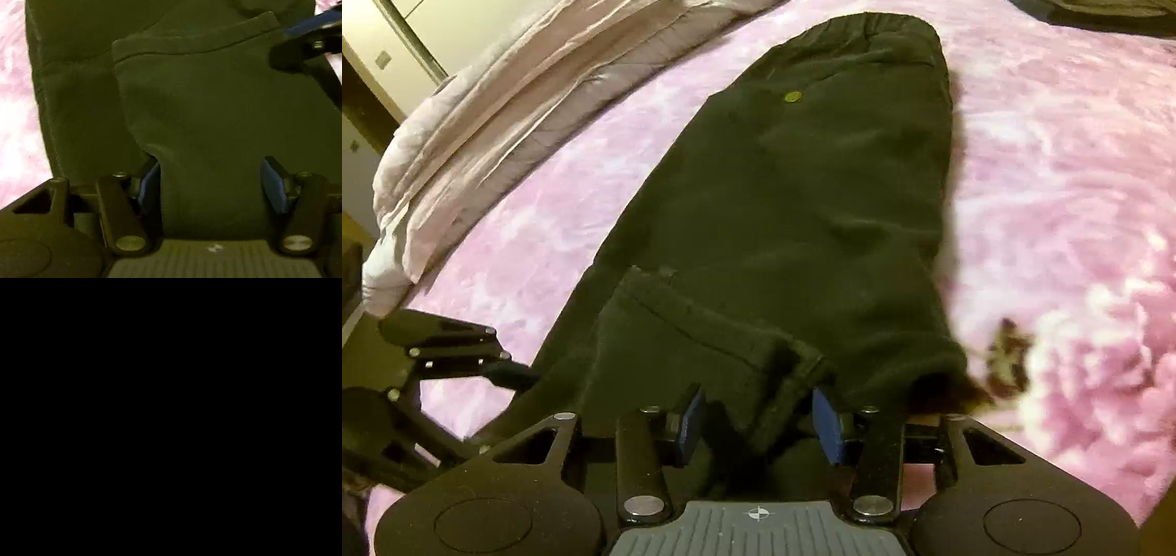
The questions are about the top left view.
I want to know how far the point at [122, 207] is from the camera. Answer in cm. 8.7 cm
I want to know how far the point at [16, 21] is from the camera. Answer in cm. 25.8 cm
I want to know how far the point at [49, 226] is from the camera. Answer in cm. 7.3 cm
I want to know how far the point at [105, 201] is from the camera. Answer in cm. 8.9 cm
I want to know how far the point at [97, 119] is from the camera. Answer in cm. 19.0 cm
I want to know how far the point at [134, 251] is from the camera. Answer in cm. 6.6 cm
